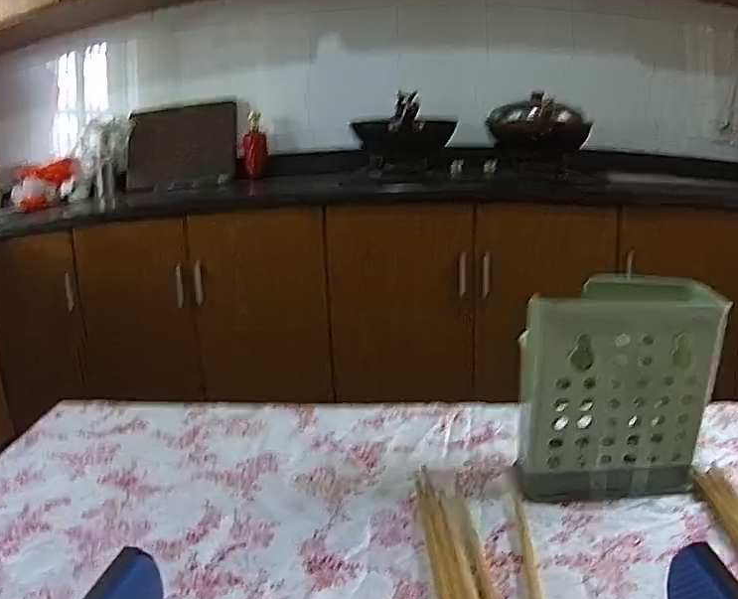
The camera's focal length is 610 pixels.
the floral tablecloth at [224, 531] camera distance = 367mm.
front-most of the surface at [497, 206], the surface at [453, 26] = The surface at [497, 206].
estimated depth of the green perforated utensil holder at [622, 392] = 363mm.
Distance (the green perforated utensil holder at [622, 392], the floral tablecloth at [224, 531]) = 272mm.
the surface at [665, 352] distance from lens = 353mm.
the surface at [336, 169] depth value = 2020mm.
